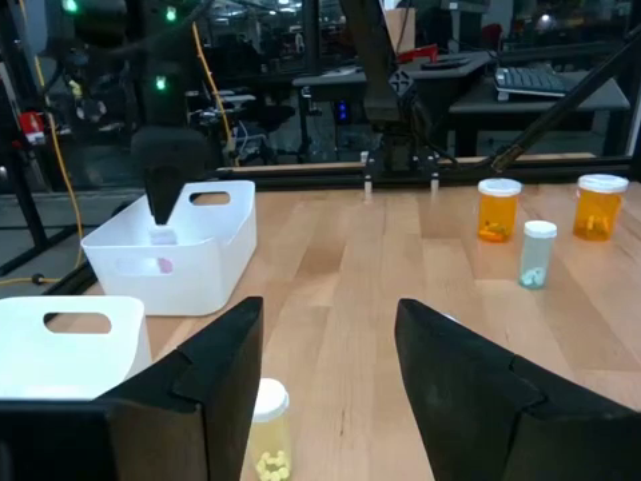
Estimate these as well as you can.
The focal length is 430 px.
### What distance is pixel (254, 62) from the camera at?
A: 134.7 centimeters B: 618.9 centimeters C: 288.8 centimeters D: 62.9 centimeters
C: 288.8 centimeters

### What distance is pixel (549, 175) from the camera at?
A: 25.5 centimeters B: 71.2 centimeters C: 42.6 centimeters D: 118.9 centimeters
B: 71.2 centimeters

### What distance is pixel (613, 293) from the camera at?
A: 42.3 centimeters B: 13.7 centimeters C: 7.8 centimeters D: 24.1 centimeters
A: 42.3 centimeters

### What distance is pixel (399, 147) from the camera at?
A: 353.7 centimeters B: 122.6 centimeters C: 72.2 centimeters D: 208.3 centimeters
C: 72.2 centimeters

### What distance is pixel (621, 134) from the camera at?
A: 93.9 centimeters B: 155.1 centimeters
A: 93.9 centimeters

